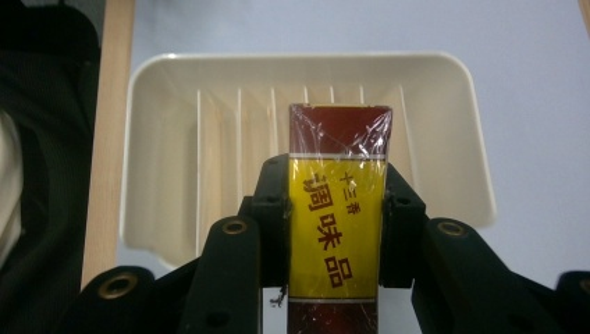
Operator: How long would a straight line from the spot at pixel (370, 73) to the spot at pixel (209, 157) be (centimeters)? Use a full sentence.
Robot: The real-world distance between the spot at pixel (370, 73) and the spot at pixel (209, 157) is approximately 14.4 cm.
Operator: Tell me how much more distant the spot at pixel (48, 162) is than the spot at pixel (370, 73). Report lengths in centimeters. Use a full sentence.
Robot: The depth of the spot at pixel (48, 162) minus the depth of the spot at pixel (370, 73) comes out to 6.3 cm.
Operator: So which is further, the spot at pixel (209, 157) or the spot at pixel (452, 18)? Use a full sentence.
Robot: Looking at the spot at pixel (209, 157) and the spot at pixel (452, 18), the one further back is the spot at pixel (452, 18).
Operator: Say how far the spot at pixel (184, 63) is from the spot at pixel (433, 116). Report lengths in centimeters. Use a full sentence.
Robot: The real-world distance between the spot at pixel (184, 63) and the spot at pixel (433, 116) is approximately 19.7 cm.
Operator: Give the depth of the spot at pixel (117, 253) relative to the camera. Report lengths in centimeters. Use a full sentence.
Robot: From the lens, the spot at pixel (117, 253) is about 26.0 cm away.
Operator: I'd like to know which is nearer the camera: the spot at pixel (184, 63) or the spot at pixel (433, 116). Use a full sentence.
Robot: In the depth comparison of the spot at pixel (184, 63) and the spot at pixel (433, 116), the closer one is the spot at pixel (184, 63).
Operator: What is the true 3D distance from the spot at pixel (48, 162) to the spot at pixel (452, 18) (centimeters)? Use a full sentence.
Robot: The straight-line distance between the spot at pixel (48, 162) and the spot at pixel (452, 18) is 45.0 cm.
